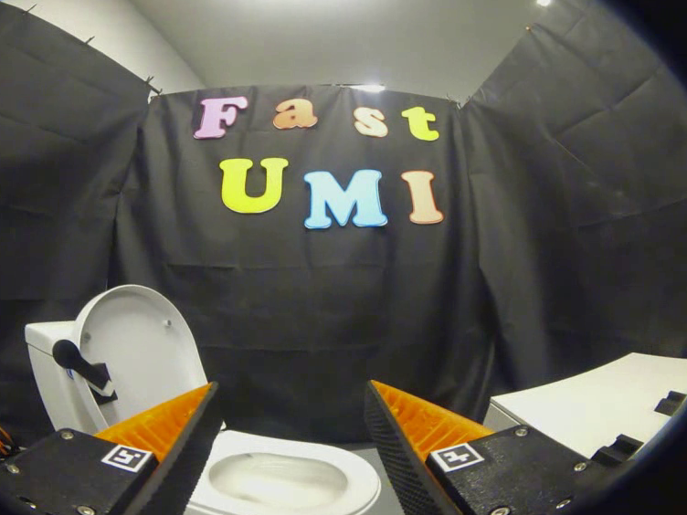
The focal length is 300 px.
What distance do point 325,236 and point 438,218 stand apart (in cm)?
52.1

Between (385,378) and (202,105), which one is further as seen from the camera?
(202,105)

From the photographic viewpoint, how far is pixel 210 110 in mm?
1464

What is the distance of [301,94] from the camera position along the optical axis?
1.540 metres

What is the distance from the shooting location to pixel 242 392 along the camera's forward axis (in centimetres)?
104.8

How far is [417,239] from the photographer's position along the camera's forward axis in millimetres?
1270

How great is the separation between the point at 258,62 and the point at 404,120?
1.977 metres

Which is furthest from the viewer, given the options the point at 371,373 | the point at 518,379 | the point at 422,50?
the point at 422,50

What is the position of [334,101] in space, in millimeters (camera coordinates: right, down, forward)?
(-19, -1032, 1517)

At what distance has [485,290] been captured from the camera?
1104 mm

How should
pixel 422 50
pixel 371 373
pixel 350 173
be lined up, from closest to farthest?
pixel 371 373 → pixel 350 173 → pixel 422 50

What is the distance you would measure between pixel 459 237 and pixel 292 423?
115.1cm

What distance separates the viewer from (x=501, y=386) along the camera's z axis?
2.897 ft

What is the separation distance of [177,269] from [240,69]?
266.6 centimetres

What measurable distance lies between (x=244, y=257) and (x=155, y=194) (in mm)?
600

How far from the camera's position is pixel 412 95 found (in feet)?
5.137

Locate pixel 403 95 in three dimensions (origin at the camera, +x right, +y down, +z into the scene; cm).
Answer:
(40.3, -113.1, 156.2)

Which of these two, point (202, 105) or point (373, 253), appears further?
point (202, 105)

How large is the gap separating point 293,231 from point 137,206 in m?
0.807

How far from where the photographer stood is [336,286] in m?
1.196

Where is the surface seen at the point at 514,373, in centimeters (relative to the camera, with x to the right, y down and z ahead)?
(60.9, 44.5, 84.0)

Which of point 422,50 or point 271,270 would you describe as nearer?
point 271,270

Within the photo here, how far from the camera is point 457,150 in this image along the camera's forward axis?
55.25 inches
